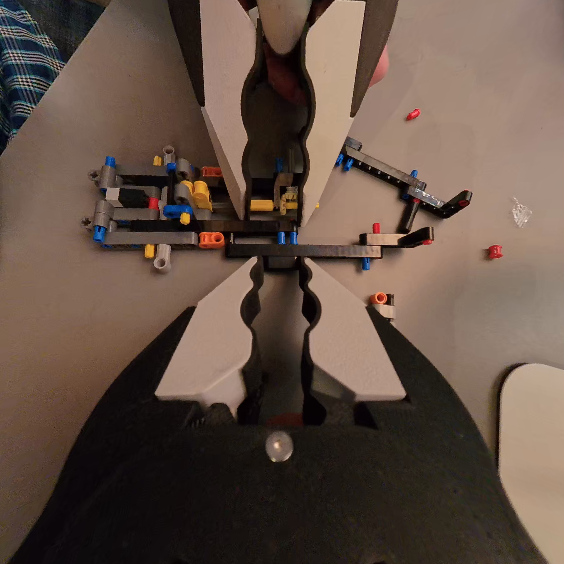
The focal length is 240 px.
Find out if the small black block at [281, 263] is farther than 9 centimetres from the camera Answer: yes
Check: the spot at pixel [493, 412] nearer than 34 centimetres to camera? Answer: yes
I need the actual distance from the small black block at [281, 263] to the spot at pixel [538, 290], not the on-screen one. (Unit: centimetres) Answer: 18.8
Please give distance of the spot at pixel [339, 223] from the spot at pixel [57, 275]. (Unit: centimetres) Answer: 18.1
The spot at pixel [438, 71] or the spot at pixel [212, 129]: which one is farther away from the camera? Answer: spot at pixel [438, 71]
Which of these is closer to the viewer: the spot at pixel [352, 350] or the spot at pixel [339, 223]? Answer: spot at pixel [352, 350]
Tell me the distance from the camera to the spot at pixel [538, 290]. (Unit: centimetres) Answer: 17.2
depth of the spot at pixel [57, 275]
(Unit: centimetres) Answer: 14.1
